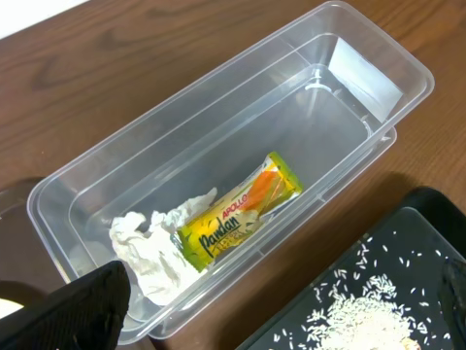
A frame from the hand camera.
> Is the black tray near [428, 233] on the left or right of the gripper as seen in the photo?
Right
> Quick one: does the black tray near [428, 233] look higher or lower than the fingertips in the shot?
Higher
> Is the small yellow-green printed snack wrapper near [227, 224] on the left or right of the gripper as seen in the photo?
Left
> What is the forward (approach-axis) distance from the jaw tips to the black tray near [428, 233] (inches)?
7.8in
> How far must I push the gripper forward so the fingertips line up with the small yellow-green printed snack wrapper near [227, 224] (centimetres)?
18.2cm
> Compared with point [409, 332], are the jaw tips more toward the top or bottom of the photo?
Top
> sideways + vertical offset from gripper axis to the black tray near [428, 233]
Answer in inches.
Right: 6.1in, down: 4.7in
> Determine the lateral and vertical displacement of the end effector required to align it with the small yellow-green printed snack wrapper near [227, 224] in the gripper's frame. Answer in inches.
Left: 1.9in, down: 3.8in
